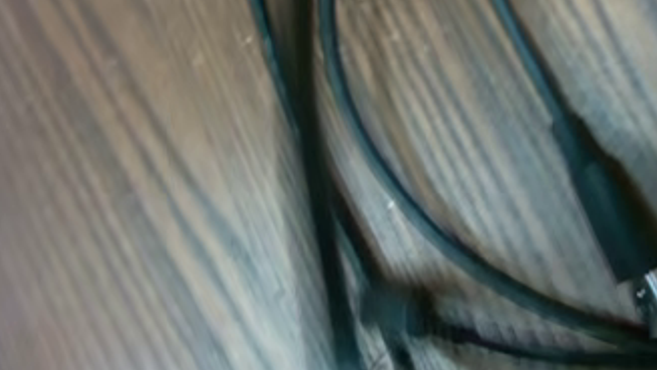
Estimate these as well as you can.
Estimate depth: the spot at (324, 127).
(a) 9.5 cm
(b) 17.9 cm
(b) 17.9 cm
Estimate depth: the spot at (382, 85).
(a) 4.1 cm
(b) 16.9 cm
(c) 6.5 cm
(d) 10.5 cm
(b) 16.9 cm
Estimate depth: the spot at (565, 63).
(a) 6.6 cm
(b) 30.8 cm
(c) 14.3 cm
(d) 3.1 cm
(c) 14.3 cm
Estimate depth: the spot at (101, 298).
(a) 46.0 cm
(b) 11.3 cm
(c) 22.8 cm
(c) 22.8 cm
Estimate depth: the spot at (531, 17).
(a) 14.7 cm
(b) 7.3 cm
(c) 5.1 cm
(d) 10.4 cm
(a) 14.7 cm
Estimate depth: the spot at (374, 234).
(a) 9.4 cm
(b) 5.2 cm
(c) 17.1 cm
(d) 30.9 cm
(c) 17.1 cm
